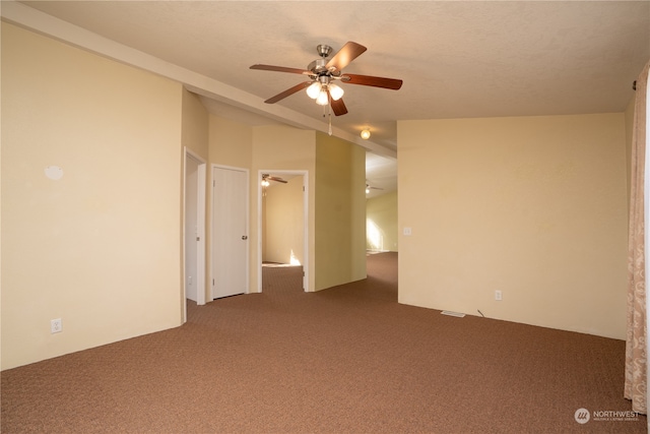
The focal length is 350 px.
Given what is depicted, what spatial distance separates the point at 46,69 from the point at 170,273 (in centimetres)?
213

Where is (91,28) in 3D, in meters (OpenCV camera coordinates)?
(-1.96, -1.58, 2.91)

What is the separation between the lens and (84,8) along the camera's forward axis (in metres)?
2.58

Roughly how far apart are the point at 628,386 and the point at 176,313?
3991 mm

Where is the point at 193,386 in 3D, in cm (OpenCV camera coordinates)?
(-96, 124, 254)

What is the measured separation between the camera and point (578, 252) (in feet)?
13.4

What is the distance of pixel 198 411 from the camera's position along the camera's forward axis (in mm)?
2225

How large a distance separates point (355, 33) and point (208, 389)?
2891 millimetres

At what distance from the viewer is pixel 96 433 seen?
78.0 inches

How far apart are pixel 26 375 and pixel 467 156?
16.7 feet

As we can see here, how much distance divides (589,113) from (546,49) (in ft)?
6.02

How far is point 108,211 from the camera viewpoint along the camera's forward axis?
326cm

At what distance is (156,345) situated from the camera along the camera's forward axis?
3.30 meters

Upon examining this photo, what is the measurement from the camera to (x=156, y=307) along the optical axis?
3.64 meters

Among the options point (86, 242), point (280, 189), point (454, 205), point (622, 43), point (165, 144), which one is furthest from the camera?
point (280, 189)

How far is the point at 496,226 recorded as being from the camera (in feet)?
14.8

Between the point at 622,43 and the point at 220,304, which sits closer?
the point at 622,43

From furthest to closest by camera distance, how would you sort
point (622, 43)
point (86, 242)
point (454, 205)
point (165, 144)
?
point (454, 205)
point (165, 144)
point (86, 242)
point (622, 43)

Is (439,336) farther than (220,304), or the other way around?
(220,304)

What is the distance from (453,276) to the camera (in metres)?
4.77

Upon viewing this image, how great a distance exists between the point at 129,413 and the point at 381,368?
1845mm

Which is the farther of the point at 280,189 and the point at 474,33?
the point at 280,189

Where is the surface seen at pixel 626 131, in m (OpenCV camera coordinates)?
(3.37, -0.95, 3.87)
